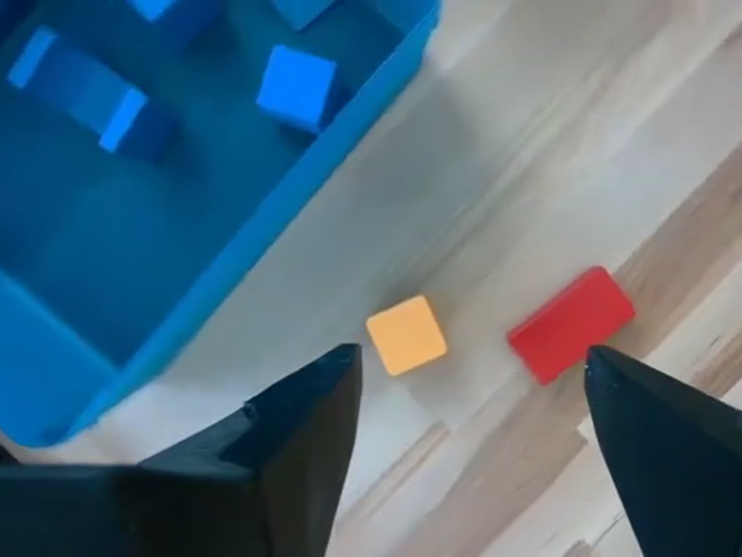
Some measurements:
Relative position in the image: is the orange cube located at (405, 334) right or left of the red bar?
left
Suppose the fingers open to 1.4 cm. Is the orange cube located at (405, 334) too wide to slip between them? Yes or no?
yes
